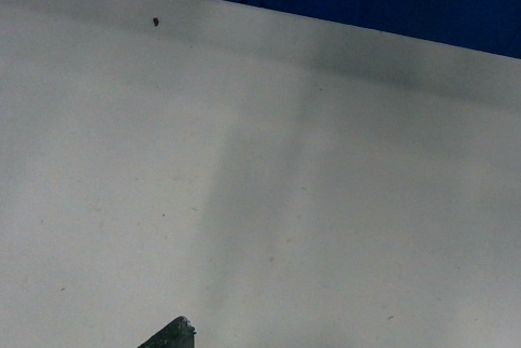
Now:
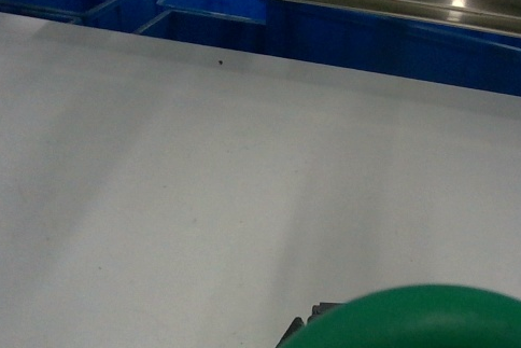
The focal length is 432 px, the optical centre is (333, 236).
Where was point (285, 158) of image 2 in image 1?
[255, 235]
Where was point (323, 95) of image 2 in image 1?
[324, 92]
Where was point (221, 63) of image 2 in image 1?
[156, 23]
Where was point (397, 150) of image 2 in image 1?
[444, 213]
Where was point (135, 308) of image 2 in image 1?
out of view
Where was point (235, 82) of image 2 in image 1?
[178, 65]
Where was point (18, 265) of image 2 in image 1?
out of view
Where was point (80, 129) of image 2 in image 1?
out of view
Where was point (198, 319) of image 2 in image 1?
out of view
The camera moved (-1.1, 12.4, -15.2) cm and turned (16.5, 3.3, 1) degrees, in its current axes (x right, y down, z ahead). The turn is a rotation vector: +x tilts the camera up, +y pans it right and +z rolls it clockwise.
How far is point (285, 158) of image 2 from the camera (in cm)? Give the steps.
Same point in image 1: (255, 235)
Lens distortion: small
Corrected for the turn = (255, 235) rotated by (-16.5, -3.3, -1) degrees = (226, 365)
Disparity in y = 365 - 158 = 207 px
Pixels from centre = 365 - 236 = 129 px
Depth = (focal length * move down - pixels from centre * move ahead) / disparity = (432 * 12.4 - 129 * (-15.2)) / 207 = (5356.8 - (-1960.8)) / 207 = 7317.6 / 207 = 35.4 cm
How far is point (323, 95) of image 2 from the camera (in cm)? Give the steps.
Same point in image 1: (324, 92)
Lens distortion: small
Corrected for the turn = (324, 92) rotated by (-16.5, -3.3, -1) degrees = (299, 222)
Disparity in y = 222 - 95 = 127 px
Pixels from centre = 222 - 236 = -14 px
Depth = (focal length * move down - pixels from centre * move ahead) / disparity = (432 * 12.4 - (-14) * (-15.2)) / 127 = (5356.8 - 212.8) / 127 = 5144 / 127 = 40.5 cm
